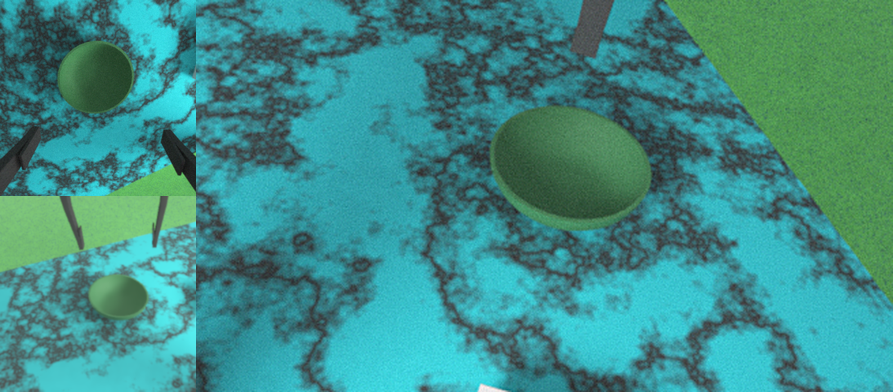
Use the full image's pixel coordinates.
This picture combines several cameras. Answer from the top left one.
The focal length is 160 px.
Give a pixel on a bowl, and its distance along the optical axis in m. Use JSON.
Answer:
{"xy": [95, 77], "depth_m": 0.273}

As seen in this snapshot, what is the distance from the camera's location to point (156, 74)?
0.289 metres

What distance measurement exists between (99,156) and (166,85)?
0.667 ft

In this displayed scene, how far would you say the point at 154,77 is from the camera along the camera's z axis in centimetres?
29.1

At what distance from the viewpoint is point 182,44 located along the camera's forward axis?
27.0 cm

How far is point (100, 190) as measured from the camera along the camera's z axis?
0.416 m

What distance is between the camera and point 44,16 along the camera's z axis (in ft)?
0.744

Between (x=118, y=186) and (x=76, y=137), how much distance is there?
19.6 centimetres

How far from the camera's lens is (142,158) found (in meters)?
0.380

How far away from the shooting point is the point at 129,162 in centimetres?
38.1

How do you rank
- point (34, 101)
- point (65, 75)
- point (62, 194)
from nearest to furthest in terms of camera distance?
point (65, 75)
point (34, 101)
point (62, 194)

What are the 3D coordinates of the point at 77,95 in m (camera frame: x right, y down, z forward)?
(-0.034, -0.004, 0.274)

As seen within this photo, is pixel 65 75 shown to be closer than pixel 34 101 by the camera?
Yes

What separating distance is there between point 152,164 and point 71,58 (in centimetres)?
31.8

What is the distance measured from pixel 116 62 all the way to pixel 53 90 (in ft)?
0.378

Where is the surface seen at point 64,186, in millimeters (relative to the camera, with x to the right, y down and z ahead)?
(-83, 216, 394)

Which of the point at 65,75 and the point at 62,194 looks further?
the point at 62,194

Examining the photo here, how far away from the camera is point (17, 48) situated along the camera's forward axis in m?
0.241
